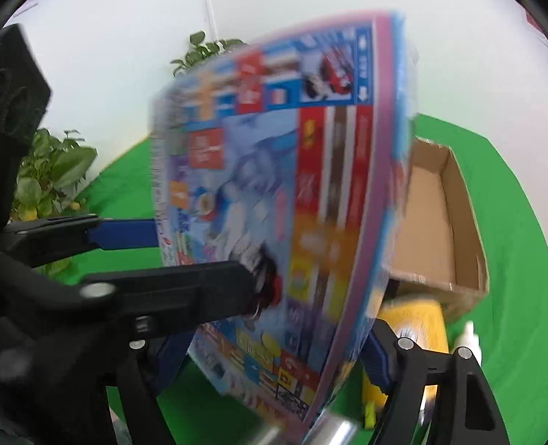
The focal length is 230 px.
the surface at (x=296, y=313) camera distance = 8 centimeters
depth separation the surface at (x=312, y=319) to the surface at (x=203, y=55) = 69 centimeters
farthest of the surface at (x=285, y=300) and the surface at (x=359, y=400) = the surface at (x=359, y=400)
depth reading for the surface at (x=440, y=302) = 18 centimeters
